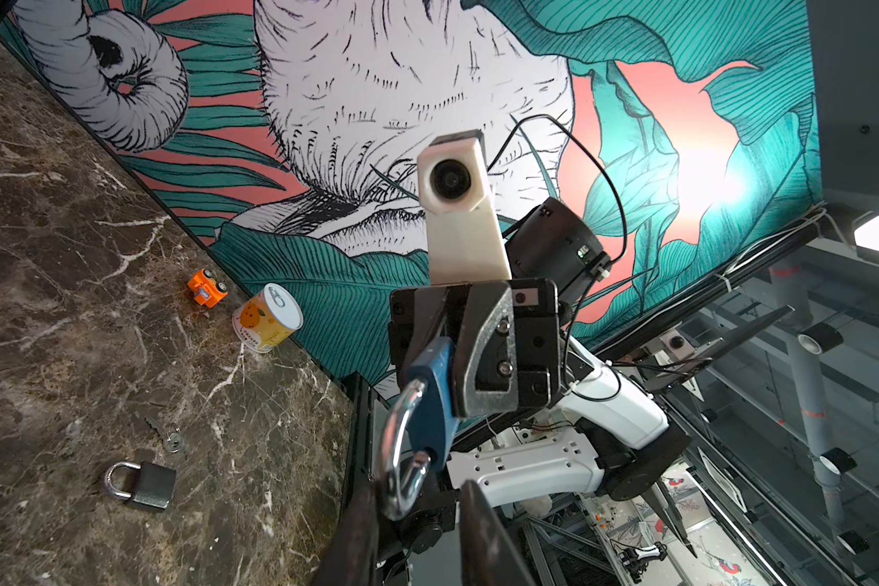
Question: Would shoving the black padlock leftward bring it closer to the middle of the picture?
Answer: no

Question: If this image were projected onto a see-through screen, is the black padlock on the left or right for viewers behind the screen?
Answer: right

